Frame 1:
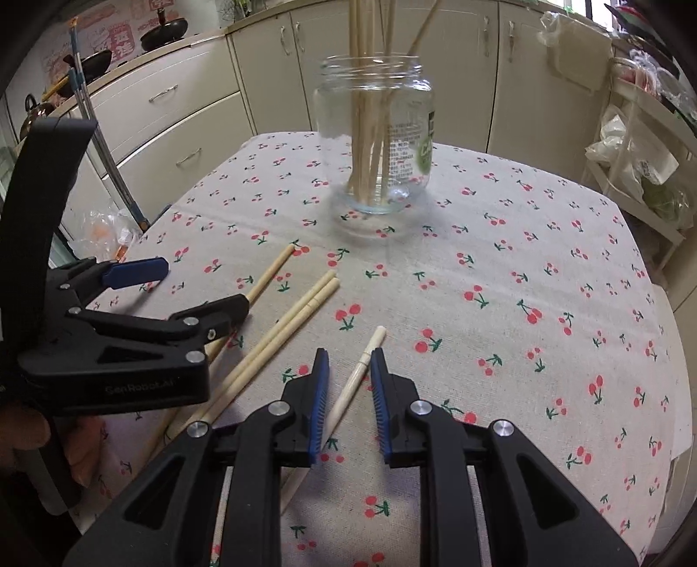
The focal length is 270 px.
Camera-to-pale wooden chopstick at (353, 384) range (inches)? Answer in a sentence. The pale wooden chopstick at (353, 384) appears at a camera distance of 4.9 inches.
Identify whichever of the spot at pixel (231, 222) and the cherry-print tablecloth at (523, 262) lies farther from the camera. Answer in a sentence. Comparing the cherry-print tablecloth at (523, 262) and the spot at pixel (231, 222), the more distant object is the spot at pixel (231, 222).
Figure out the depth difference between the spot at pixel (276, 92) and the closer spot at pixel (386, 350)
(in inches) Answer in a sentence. The difference in camera distance, the spot at pixel (276, 92) minus the spot at pixel (386, 350), is 31.1 inches.
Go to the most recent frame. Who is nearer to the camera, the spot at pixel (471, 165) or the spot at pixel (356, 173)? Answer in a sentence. In the depth comparison of the spot at pixel (471, 165) and the spot at pixel (356, 173), the closer one is the spot at pixel (356, 173).
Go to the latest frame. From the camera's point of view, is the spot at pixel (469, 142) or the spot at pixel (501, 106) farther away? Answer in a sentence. Of the spot at pixel (501, 106) and the spot at pixel (469, 142), the camera is farther from the spot at pixel (469, 142).
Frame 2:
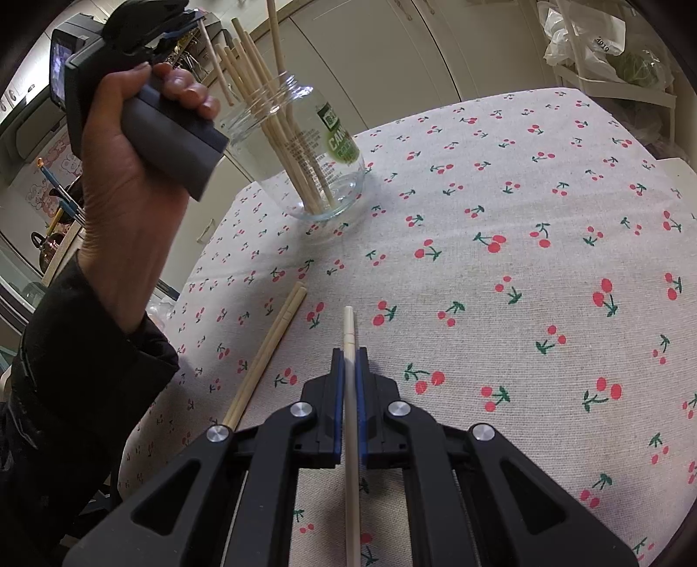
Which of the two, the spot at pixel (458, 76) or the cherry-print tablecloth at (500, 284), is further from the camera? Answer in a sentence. Of the spot at pixel (458, 76) and the cherry-print tablecloth at (500, 284), the camera is farther from the spot at pixel (458, 76).
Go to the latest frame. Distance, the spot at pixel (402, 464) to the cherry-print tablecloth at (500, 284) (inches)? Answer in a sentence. The actual distance between the spot at pixel (402, 464) and the cherry-print tablecloth at (500, 284) is close to 3.6 inches.
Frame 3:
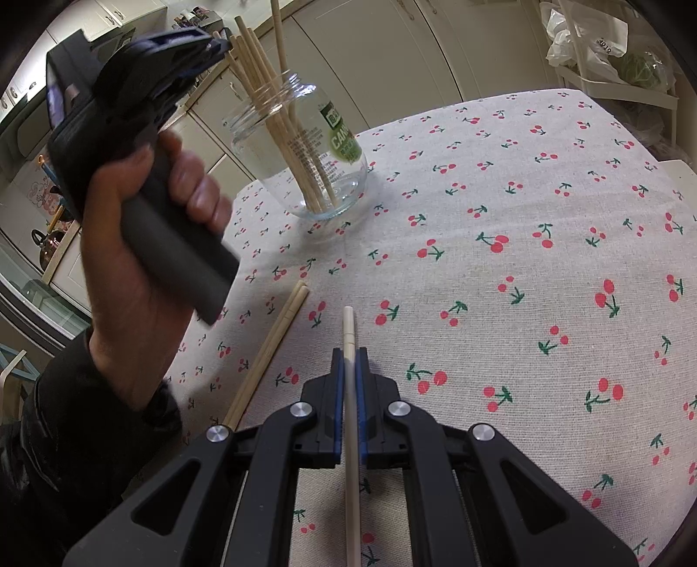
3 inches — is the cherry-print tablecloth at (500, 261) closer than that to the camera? No.
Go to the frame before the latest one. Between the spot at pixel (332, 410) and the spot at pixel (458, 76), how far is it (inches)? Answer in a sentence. From the spot at pixel (458, 76) to the spot at pixel (332, 410) it is 36.9 inches.
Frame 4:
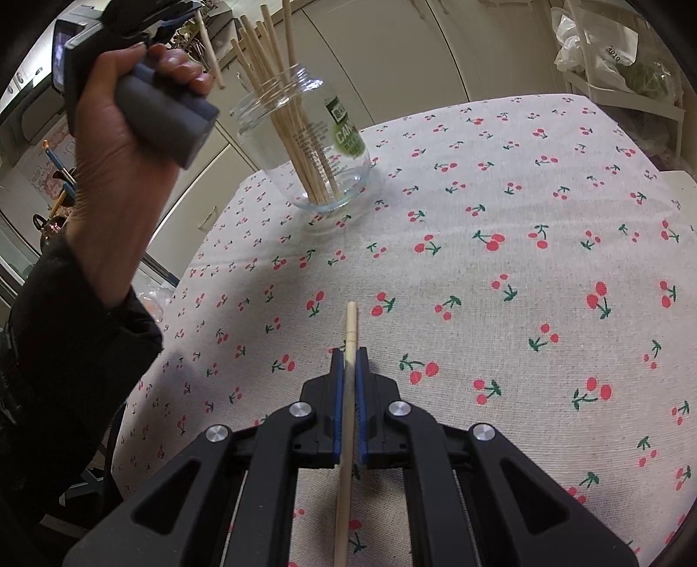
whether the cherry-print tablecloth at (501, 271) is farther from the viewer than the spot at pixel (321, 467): Yes.
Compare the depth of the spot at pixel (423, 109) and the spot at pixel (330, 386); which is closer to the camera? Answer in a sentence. Of the spot at pixel (423, 109) and the spot at pixel (330, 386), the shallower in depth is the spot at pixel (330, 386).
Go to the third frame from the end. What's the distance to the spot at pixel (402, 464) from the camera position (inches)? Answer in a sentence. The distance from the camera to the spot at pixel (402, 464) is 2.5 inches.
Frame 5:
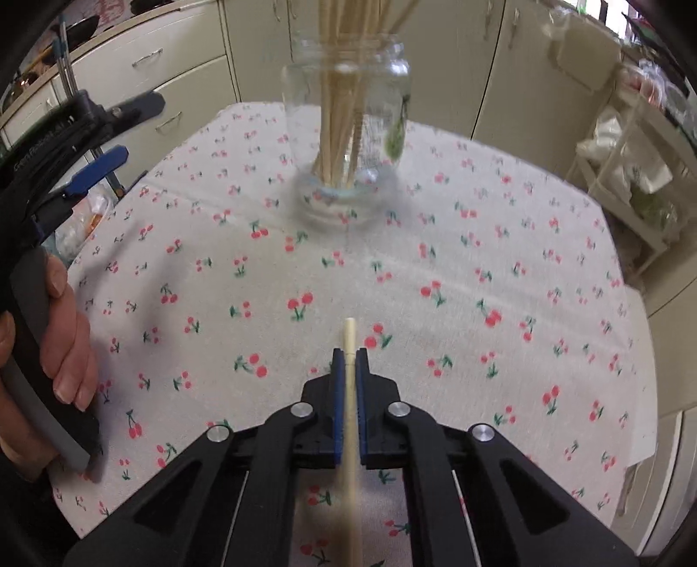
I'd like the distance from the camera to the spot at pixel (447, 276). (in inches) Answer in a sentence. The camera sees the spot at pixel (447, 276) at a depth of 6.2 inches.
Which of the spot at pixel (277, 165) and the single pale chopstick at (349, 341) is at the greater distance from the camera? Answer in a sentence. Of the spot at pixel (277, 165) and the single pale chopstick at (349, 341), the one sitting further away is the spot at pixel (277, 165).
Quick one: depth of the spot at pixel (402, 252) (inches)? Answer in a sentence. From where the picture was taken, the spot at pixel (402, 252) is about 6.5 inches away.
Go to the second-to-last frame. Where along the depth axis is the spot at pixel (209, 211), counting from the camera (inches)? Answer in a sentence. The depth of the spot at pixel (209, 211) is 44.1 inches.
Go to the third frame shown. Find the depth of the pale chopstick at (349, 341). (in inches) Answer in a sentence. The pale chopstick at (349, 341) appears at a camera distance of 5.3 inches.
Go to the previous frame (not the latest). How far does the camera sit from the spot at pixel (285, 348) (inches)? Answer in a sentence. Measured from the camera, the spot at pixel (285, 348) is 6.3 inches away.
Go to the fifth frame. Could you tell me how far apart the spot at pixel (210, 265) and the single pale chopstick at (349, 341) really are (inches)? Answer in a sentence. Measured in 3D, the distance from the spot at pixel (210, 265) to the single pale chopstick at (349, 341) is 4.2 inches.
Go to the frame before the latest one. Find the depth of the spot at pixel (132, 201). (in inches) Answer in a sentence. The distance between the lens and the spot at pixel (132, 201) is 4.2 inches.
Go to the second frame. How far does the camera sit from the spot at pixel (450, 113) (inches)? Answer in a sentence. The depth of the spot at pixel (450, 113) is 8.5 inches.
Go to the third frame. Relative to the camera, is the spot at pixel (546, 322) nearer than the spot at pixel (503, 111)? Yes.
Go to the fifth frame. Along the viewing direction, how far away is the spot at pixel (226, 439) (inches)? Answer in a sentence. By my estimate, the spot at pixel (226, 439) is 2.5 inches from the camera.
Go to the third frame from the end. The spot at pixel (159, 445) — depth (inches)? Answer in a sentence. The spot at pixel (159, 445) sits 6.6 inches from the camera.
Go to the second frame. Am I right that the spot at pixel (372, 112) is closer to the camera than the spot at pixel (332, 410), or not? No.
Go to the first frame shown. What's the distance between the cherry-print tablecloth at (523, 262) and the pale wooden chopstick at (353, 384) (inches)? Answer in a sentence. In the real scene, the cherry-print tablecloth at (523, 262) and the pale wooden chopstick at (353, 384) are separated by 5.5 inches, point to point.
